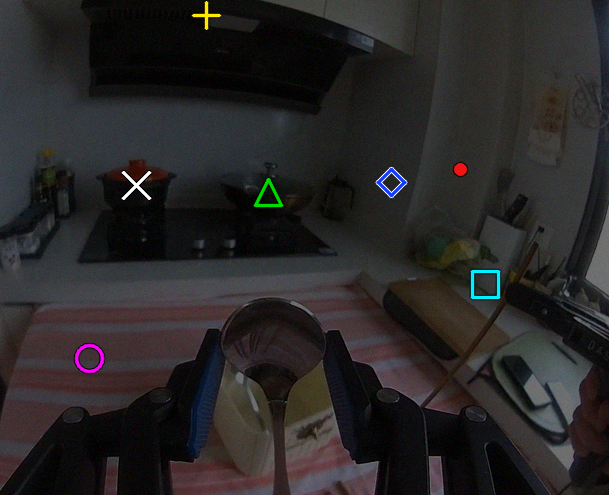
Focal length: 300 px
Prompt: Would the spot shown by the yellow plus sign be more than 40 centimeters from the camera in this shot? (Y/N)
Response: Y

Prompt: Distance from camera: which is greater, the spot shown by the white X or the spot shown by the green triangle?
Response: spot shown by the green triangle

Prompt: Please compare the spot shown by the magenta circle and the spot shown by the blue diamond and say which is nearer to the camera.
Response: spot shown by the magenta circle

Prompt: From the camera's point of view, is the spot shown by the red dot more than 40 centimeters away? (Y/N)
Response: Y

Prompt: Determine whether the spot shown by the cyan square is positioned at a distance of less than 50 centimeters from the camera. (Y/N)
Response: N

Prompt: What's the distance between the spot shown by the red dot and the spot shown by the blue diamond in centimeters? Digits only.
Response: 27.3

